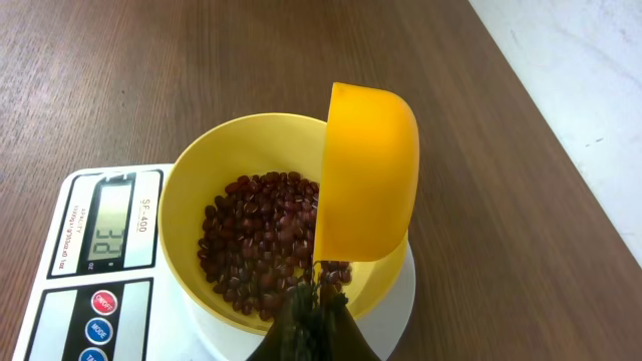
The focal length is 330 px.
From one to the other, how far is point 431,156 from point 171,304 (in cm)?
25.7

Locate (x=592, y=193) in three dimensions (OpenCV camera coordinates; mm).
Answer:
(299, 14, 351)

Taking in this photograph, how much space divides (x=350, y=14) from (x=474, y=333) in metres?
0.388

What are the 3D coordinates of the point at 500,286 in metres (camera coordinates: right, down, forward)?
(0.147, 0.086, 0.261)

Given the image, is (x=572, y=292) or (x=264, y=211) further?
(x=572, y=292)

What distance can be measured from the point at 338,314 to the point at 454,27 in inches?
20.42

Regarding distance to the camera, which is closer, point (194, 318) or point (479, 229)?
point (194, 318)

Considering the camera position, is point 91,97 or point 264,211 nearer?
point 264,211

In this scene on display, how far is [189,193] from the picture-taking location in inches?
6.50

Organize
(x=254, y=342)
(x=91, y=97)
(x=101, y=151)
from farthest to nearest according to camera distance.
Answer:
(x=91, y=97), (x=101, y=151), (x=254, y=342)

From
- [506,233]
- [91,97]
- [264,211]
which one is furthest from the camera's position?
[506,233]

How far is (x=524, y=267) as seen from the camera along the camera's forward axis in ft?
0.909

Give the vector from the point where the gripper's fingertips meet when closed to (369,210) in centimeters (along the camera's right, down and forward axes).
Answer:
(1.8, -2.5, 1.7)

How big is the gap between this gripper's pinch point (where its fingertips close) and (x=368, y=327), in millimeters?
102

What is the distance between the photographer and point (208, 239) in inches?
6.91

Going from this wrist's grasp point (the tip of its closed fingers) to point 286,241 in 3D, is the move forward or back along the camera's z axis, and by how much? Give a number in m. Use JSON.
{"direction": "forward", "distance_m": 0.088}

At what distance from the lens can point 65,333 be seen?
16.4cm

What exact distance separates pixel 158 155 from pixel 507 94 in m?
0.410

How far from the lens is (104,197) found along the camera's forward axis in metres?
0.206

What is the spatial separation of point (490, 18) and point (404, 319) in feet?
1.612

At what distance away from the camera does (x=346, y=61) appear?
0.370 m

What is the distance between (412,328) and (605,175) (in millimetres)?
282

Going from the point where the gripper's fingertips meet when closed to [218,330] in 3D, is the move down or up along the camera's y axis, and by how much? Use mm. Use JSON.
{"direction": "down", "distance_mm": 41}

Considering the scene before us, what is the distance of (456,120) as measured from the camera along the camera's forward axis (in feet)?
1.186

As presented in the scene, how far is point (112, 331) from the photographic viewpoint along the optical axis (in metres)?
0.167

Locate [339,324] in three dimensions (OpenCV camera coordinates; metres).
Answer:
(0.004, 0.030, 0.067)

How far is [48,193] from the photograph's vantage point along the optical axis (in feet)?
0.709
